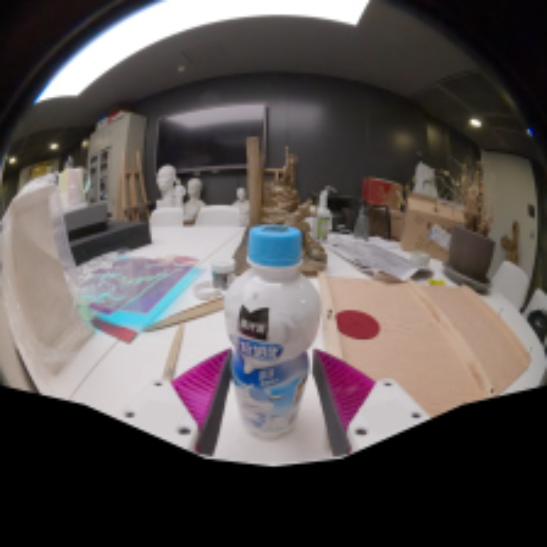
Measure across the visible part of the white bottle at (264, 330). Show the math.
Real span ≈ 4.6 cm
Endpoints: (228, 330), (316, 330)
Apparent span = 316 - 228 = 88 px
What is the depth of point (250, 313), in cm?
10.0
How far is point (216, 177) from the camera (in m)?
2.409
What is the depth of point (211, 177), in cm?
241.2
